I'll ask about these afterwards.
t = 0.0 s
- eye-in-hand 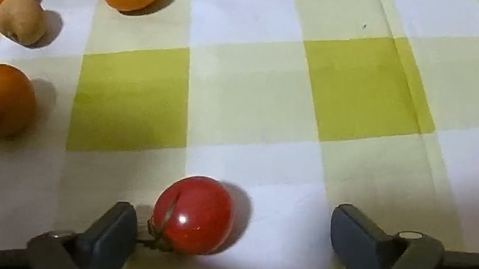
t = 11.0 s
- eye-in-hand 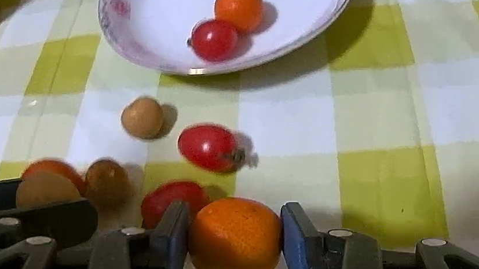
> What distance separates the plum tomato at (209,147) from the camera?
The camera depth at the plum tomato at (209,147) is 0.227 m.
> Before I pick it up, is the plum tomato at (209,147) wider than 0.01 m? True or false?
true
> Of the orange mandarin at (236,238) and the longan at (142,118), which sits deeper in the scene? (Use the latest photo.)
Of the orange mandarin at (236,238) and the longan at (142,118), the one farther from the camera is the longan.
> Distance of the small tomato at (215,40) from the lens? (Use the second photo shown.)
From where the picture was taken, the small tomato at (215,40) is about 0.259 m away.
